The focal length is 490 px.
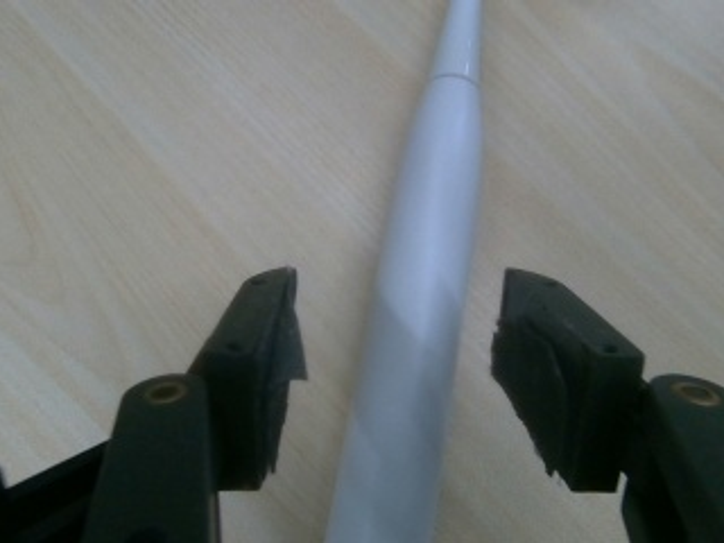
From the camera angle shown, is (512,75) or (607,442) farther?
(512,75)

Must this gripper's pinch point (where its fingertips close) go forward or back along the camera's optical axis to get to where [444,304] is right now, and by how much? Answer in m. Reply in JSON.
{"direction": "forward", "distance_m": 0.018}

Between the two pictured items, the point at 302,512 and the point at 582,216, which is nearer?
the point at 302,512

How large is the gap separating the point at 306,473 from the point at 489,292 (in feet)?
0.243

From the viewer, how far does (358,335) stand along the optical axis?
0.144m

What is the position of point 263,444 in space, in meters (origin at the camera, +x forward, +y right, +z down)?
(0.071, -0.014, 0.025)

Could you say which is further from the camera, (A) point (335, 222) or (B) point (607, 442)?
(A) point (335, 222)

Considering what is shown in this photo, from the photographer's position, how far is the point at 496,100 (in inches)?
6.38

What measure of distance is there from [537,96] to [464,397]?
10.1cm

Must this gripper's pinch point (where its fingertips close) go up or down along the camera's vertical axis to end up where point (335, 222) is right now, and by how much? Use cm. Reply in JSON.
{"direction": "up", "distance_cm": 2.1}

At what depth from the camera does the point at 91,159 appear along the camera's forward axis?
152 mm

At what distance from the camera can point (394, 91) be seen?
0.161 metres

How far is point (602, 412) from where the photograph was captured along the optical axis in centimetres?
7.0

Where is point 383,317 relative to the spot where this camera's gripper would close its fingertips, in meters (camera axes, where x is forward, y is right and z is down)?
(0.019, -0.001, 0.006)

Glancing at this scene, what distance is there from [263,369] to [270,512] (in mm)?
81

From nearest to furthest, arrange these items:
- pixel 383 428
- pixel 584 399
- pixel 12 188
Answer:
pixel 584 399
pixel 383 428
pixel 12 188

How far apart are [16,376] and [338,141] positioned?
117 millimetres

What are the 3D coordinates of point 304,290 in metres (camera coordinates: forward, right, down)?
(0.146, -0.017, 0.006)

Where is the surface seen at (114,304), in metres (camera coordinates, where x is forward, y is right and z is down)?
(0.142, -0.073, 0.010)

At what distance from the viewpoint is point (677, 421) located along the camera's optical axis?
0.061 meters

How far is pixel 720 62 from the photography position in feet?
0.554

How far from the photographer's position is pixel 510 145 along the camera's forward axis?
0.159m

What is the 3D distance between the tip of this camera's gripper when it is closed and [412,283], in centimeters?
2.0

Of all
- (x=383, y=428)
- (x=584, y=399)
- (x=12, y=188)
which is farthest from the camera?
(x=12, y=188)

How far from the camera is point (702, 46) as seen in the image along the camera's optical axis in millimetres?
170

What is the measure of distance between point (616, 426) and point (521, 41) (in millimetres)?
140

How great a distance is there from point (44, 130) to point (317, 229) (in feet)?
0.306
